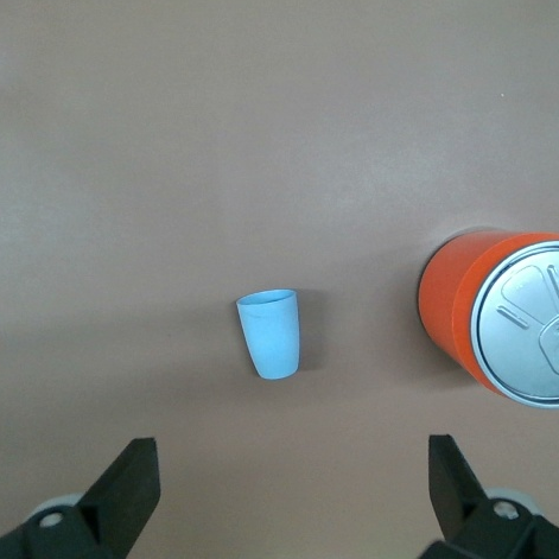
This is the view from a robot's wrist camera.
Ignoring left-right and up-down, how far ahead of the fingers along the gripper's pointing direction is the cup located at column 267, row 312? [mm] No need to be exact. 414
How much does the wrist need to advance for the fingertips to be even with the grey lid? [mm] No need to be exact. 277
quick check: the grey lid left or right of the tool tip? right
